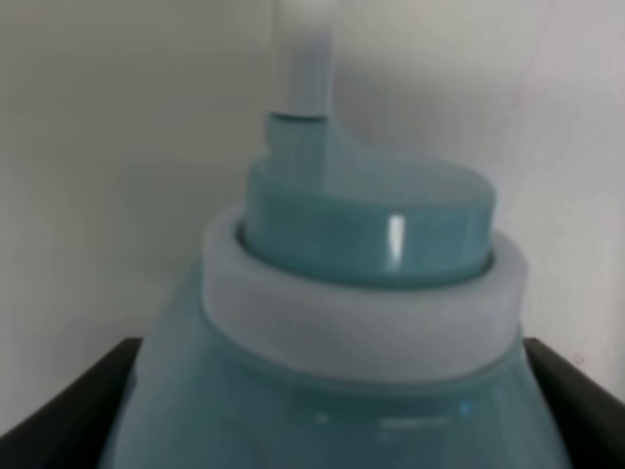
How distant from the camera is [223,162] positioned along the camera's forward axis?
0.171 meters

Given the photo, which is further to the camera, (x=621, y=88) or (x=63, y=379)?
(x=63, y=379)

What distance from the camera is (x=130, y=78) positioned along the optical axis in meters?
0.168

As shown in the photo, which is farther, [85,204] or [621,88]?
[85,204]

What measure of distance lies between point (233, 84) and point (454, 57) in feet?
0.199

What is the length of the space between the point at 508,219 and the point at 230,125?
0.273 ft

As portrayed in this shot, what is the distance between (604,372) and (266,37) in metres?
0.137

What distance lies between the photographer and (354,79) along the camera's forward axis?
164 mm

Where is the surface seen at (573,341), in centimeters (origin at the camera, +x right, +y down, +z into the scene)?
(7.7, 3.0, 17.5)

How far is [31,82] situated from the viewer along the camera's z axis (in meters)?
0.173

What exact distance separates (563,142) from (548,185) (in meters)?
0.012

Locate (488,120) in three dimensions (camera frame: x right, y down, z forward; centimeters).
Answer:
(4.9, -3.2, 16.2)

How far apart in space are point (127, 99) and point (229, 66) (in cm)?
3.2

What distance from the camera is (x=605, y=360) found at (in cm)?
17.5

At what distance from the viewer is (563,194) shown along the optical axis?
0.164m

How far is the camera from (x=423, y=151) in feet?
0.549

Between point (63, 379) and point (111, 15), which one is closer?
point (111, 15)

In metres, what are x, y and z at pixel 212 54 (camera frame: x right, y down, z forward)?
(-0.027, -0.051, 0.163)

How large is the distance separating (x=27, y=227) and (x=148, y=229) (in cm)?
3.9

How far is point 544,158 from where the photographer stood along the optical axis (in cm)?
16.3

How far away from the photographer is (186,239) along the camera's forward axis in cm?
18.0
